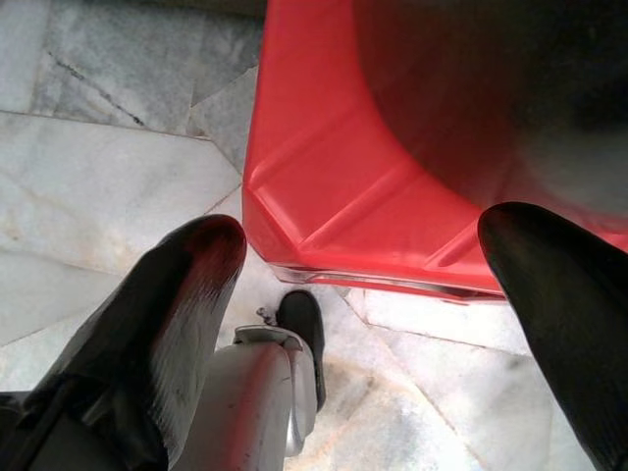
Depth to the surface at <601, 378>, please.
about 6.4 cm
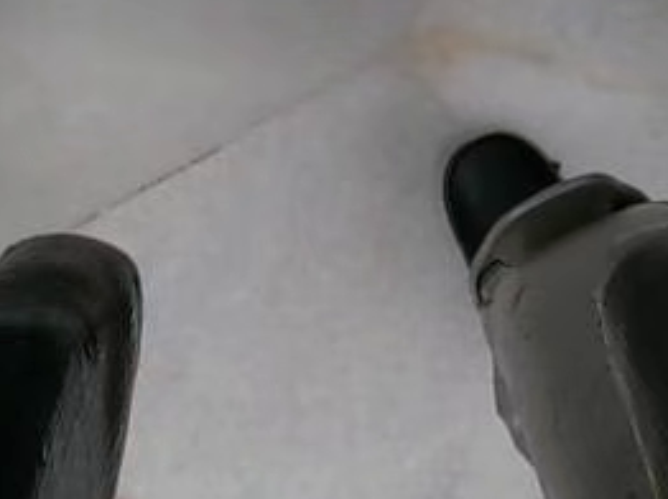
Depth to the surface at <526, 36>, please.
about 59.9 cm
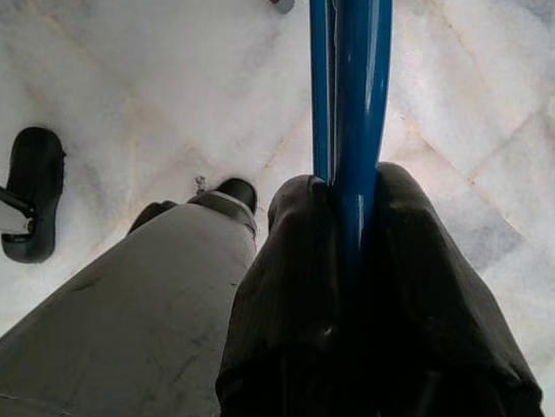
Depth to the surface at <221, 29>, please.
about 60.8 cm
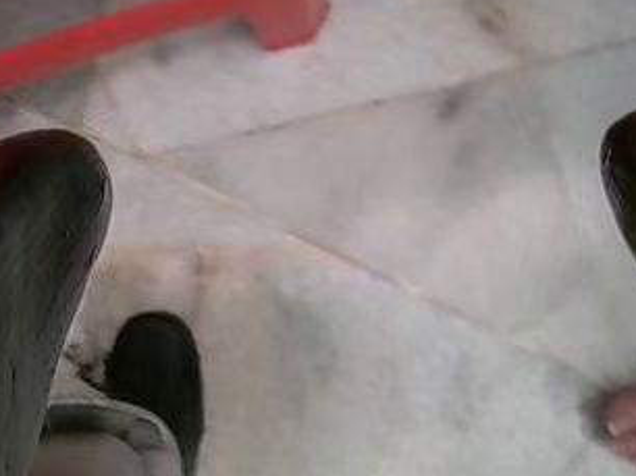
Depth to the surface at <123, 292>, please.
about 64.4 cm
